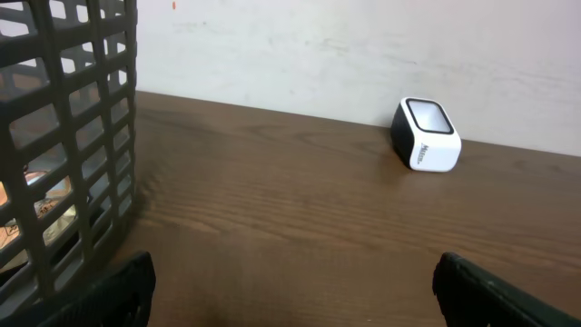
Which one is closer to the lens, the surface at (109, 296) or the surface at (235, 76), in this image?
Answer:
The surface at (109, 296) is closer.
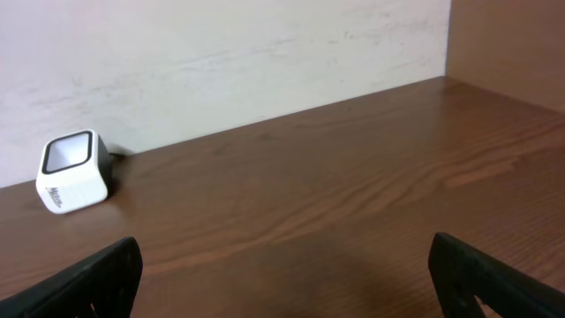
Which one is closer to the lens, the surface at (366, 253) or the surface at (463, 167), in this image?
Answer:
The surface at (366, 253) is closer.
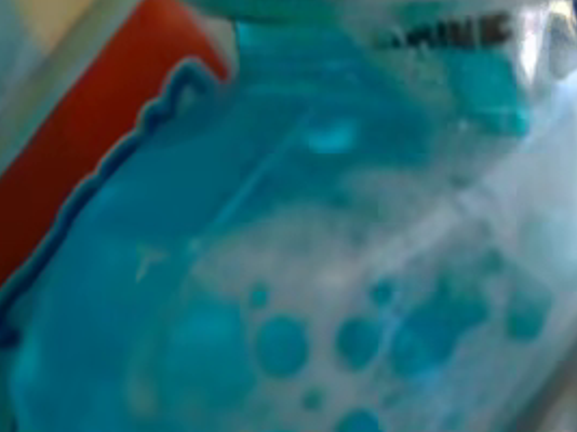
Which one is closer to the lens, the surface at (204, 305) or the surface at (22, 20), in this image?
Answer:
The surface at (204, 305) is closer.
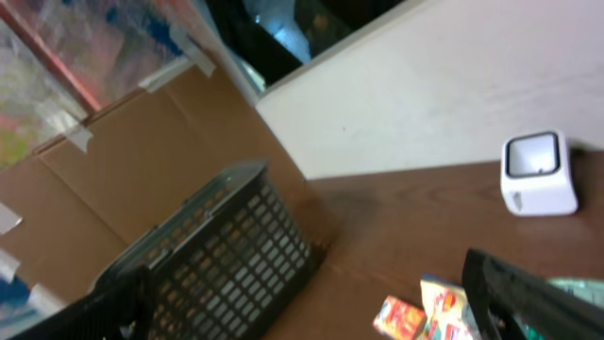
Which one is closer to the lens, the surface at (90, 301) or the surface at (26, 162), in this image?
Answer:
The surface at (90, 301) is closer.
